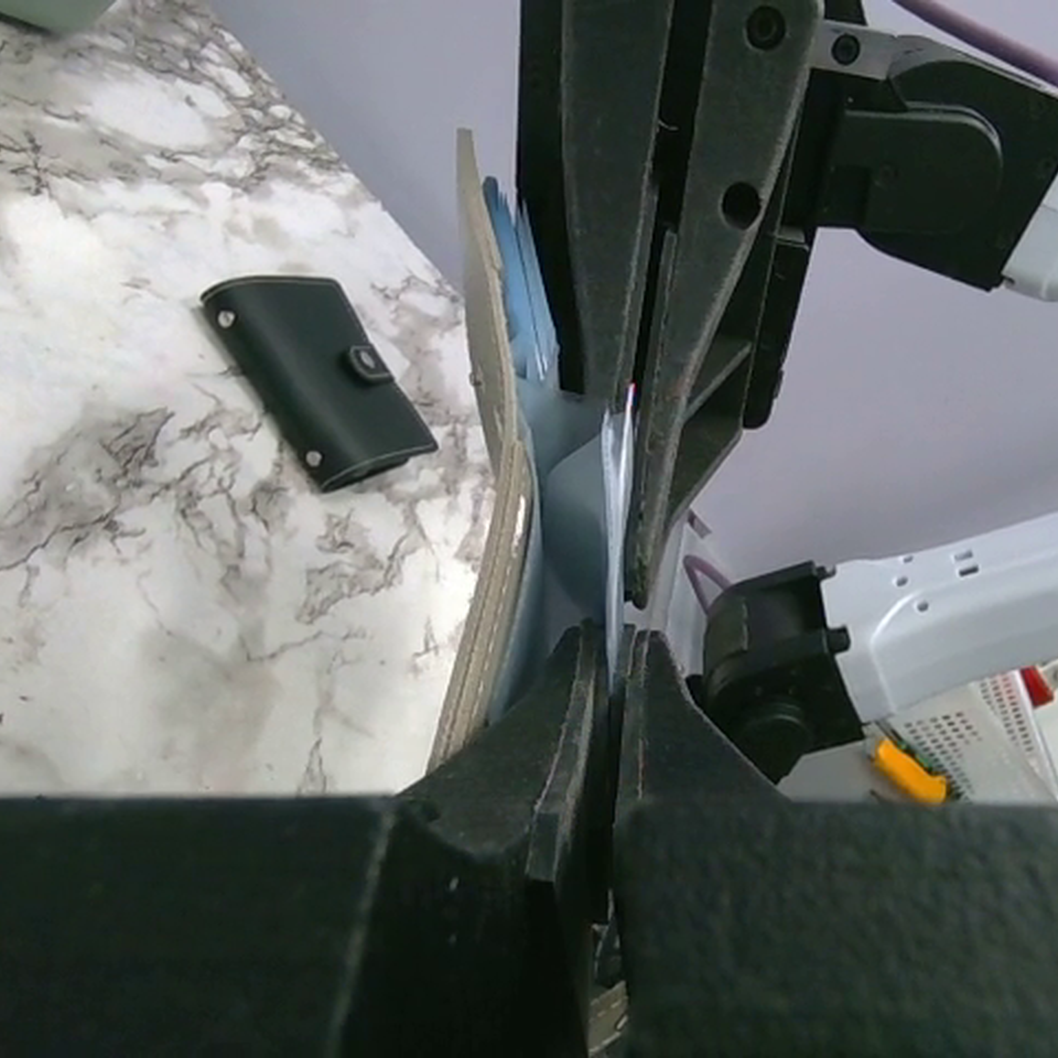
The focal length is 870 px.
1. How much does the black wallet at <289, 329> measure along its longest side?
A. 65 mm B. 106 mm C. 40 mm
B
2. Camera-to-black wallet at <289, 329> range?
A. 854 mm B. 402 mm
B
